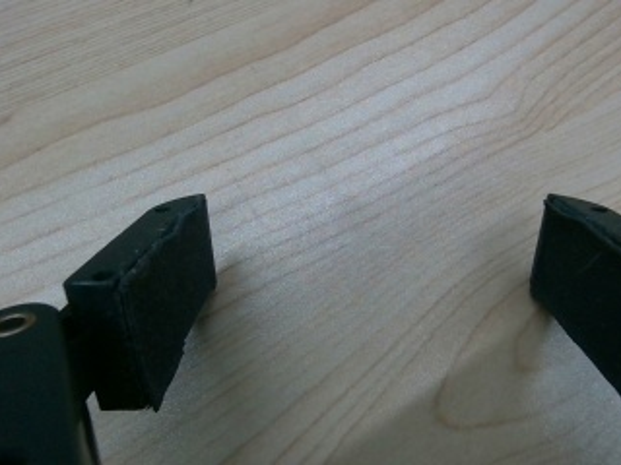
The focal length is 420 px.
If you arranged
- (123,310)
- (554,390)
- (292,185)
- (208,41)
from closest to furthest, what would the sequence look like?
(123,310), (554,390), (292,185), (208,41)

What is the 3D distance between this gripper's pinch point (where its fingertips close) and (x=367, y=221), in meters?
0.003

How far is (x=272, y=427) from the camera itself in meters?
0.091

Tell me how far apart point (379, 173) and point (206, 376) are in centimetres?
6.7

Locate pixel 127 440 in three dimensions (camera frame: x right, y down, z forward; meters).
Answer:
(-0.038, 0.044, 0.092)

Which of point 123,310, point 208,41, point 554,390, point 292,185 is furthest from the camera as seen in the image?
point 208,41

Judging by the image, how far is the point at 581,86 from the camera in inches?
4.83

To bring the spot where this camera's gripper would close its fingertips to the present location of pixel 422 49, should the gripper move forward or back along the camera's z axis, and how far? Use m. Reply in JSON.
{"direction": "forward", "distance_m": 0.025}

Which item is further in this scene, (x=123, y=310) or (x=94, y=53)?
(x=94, y=53)

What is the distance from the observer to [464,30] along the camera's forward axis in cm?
13.5

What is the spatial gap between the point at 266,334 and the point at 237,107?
6.7cm

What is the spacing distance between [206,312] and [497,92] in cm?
10.4

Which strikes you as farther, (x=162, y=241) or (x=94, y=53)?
(x=94, y=53)

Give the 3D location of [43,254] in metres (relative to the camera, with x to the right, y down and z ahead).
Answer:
(-0.066, 0.006, 0.111)

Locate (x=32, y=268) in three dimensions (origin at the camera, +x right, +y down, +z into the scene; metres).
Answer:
(-0.068, 0.009, 0.109)

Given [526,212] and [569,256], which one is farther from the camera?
[526,212]

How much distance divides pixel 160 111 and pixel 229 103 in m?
0.020

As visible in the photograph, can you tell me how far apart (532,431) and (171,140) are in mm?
117

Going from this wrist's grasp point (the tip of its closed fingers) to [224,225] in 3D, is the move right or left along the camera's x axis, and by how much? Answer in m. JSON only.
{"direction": "left", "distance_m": 0.036}

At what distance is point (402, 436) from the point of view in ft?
0.289

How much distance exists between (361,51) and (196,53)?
0.171 ft

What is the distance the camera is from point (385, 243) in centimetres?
10.6

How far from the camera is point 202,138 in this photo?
0.122m

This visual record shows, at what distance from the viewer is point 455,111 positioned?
121 millimetres

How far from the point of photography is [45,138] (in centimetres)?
12.6

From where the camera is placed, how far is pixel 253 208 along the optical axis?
0.112 meters

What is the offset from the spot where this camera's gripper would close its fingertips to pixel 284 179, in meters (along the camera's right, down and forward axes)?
(-0.021, -0.010, 0.008)
